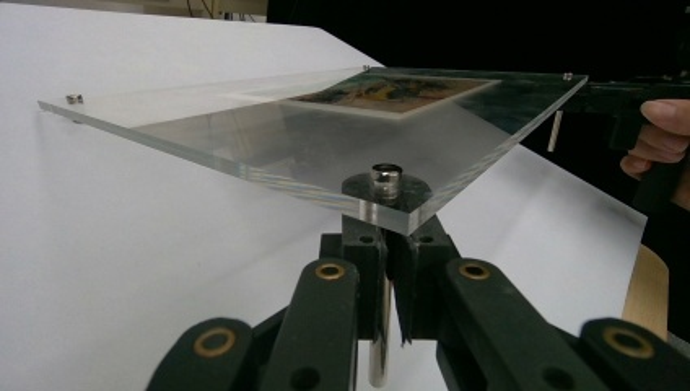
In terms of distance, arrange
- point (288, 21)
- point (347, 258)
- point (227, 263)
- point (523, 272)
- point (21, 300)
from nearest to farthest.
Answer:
point (347, 258), point (21, 300), point (227, 263), point (523, 272), point (288, 21)

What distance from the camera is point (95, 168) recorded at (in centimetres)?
18.6

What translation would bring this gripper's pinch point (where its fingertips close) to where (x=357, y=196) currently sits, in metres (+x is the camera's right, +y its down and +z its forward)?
(-0.007, -0.007, -0.031)

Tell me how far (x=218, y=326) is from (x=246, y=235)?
12.7 centimetres

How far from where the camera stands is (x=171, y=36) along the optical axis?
1.157 feet

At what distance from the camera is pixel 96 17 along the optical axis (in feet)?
1.112

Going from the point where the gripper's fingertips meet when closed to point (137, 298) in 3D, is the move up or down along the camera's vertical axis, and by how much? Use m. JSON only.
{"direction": "down", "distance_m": 0.033}

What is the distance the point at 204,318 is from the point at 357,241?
0.306 feet

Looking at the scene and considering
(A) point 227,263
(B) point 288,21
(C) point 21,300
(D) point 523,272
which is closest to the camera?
(C) point 21,300

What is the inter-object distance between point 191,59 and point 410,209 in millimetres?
319

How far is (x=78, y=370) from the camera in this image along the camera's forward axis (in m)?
0.115

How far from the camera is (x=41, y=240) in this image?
0.478 feet

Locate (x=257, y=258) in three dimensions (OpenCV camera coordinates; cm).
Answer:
(-4.3, 3.0, 17.2)

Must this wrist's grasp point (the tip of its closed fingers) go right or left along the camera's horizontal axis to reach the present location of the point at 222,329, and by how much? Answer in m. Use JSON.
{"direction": "left", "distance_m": 0.030}

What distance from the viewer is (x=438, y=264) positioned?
0.251ft

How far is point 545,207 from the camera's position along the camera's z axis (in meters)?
0.299

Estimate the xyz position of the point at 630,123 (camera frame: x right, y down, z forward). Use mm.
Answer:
(225, -58, 276)

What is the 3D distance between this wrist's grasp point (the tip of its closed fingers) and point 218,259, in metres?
0.089

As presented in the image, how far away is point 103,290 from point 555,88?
0.996 ft

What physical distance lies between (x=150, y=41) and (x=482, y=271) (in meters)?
0.369

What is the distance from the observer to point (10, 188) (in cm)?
16.1

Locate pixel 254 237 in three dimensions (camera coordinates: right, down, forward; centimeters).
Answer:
(-4.7, 2.1, 18.2)

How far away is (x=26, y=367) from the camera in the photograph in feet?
0.368

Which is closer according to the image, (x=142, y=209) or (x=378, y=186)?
(x=378, y=186)

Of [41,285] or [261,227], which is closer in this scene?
[41,285]

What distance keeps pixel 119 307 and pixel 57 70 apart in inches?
8.14

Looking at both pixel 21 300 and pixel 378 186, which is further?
pixel 21 300
